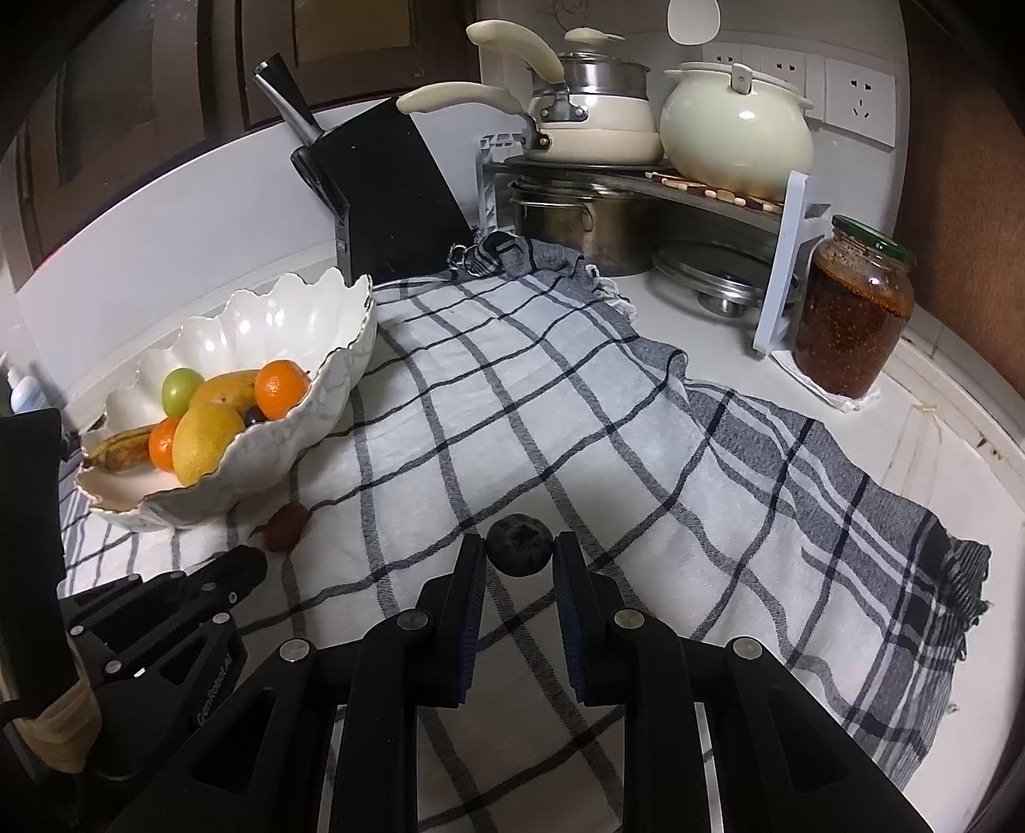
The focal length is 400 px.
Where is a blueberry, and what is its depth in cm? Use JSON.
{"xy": [517, 544], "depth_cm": 11.5}
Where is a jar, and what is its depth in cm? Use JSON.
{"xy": [845, 336], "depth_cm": 22.5}
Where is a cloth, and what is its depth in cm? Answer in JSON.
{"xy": [507, 391], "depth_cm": 27.5}
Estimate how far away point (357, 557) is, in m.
0.187
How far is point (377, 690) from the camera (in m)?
0.054
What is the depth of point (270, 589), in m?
0.170
